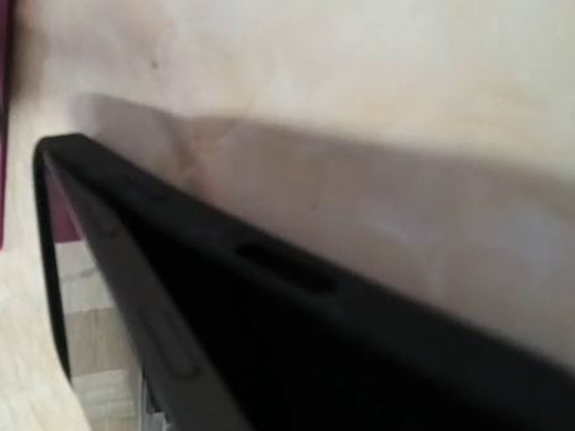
Depth reading at the spot at (489, 385), in mm? Tell me briefly. Answer: About 74 millimetres from the camera.
Of the spot at (406, 372) and the spot at (30, 238), which sits deeper in the scene? Tell me briefly. Answer: That would be the spot at (30, 238).
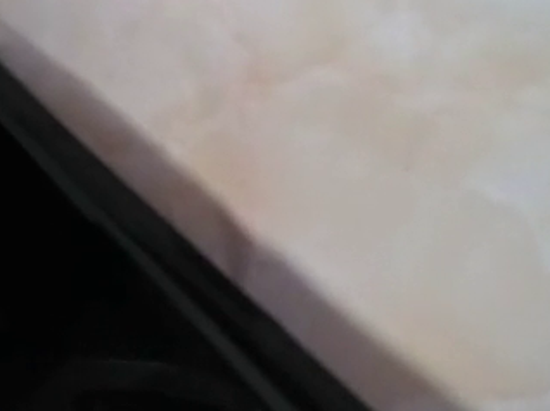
Depth reading at the spot at (104, 95), in mm? Tell me briefly. Answer: About 161 millimetres from the camera.
Of the spot at (547, 308) and the spot at (94, 187), which sits deeper in the scene? Tell me briefly. Answer: That would be the spot at (94, 187).
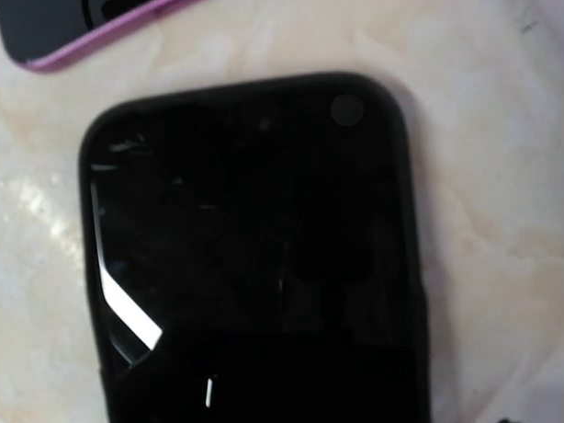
Depth reading at the spot at (99, 171), in mm? Tell me briefly. Answer: About 104 millimetres from the camera.
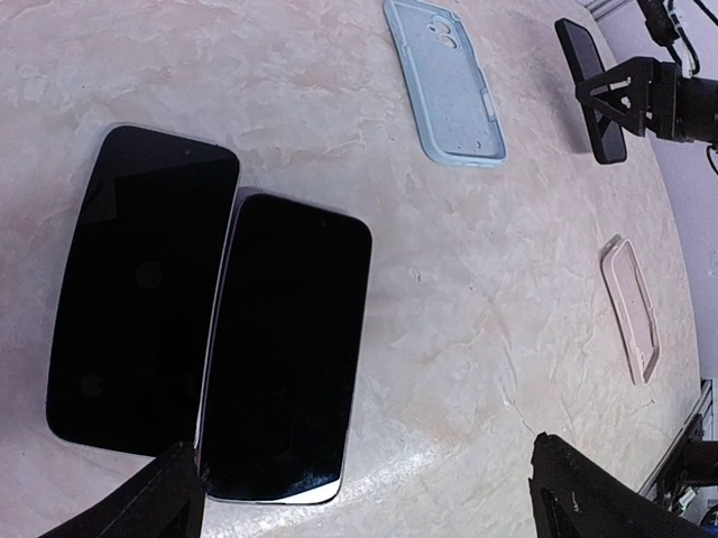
Depth reading at the spot at (486, 494), in mm? Tell me briefly. Answer: About 226 millimetres from the camera.
